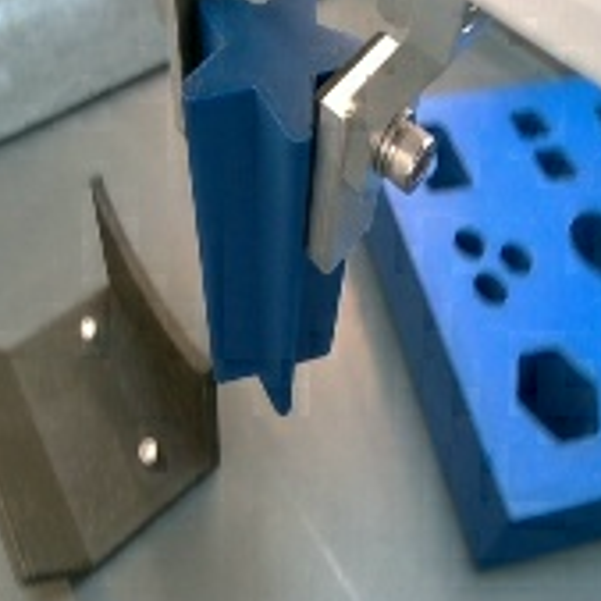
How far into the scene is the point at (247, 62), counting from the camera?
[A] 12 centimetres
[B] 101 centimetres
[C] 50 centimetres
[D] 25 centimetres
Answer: [A] 12 centimetres
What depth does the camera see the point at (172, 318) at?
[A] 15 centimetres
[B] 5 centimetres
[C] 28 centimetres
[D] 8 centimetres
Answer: [C] 28 centimetres
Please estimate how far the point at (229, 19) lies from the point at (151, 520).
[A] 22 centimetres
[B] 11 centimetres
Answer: [A] 22 centimetres
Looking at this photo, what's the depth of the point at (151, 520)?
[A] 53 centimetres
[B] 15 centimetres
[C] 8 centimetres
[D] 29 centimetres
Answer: [D] 29 centimetres
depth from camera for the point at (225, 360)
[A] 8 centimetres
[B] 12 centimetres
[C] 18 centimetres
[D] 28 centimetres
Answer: [C] 18 centimetres
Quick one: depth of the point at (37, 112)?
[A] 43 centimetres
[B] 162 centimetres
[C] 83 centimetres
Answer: [A] 43 centimetres
